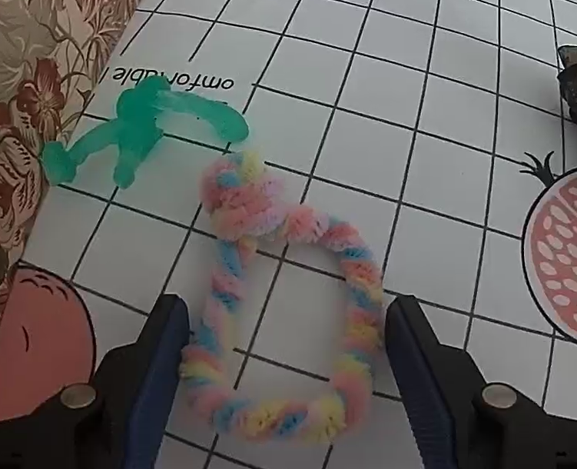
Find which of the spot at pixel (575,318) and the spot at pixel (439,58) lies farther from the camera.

the spot at pixel (439,58)

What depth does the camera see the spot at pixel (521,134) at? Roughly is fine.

about 16 centimetres

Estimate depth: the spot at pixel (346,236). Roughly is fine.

about 14 centimetres

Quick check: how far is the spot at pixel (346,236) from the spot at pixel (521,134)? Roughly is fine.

about 8 centimetres

